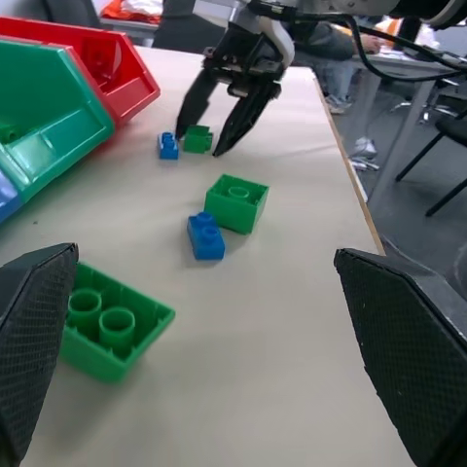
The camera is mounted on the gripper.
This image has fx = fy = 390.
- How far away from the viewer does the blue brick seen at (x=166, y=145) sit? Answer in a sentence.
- The camera sees the blue brick seen at (x=166, y=145) at a depth of 322 mm.
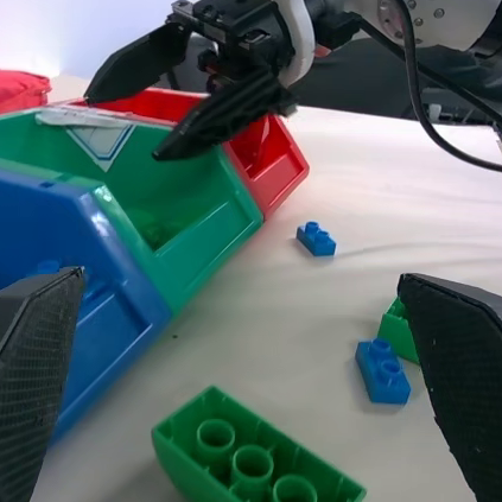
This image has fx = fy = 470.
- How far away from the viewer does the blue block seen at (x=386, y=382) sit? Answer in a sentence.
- The camera sees the blue block seen at (x=386, y=382) at a depth of 206 mm.
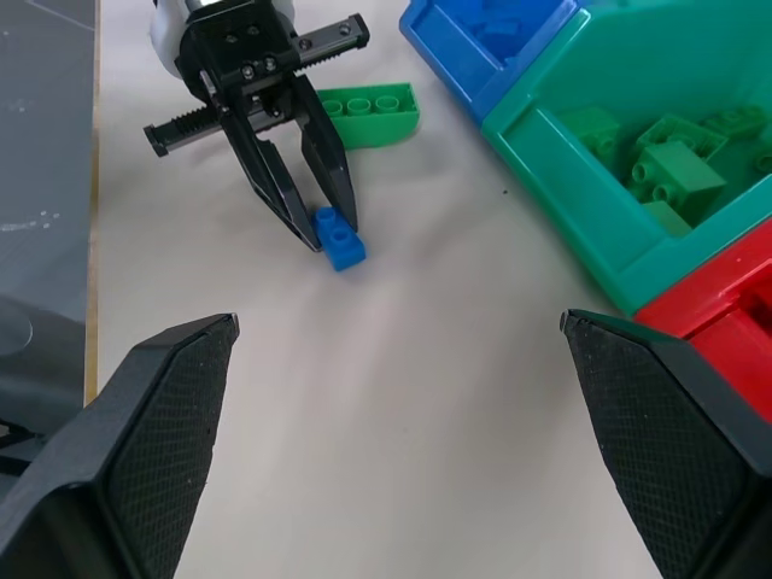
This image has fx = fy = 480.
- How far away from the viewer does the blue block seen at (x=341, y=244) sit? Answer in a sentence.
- The camera sees the blue block seen at (x=341, y=244) at a depth of 217 mm.
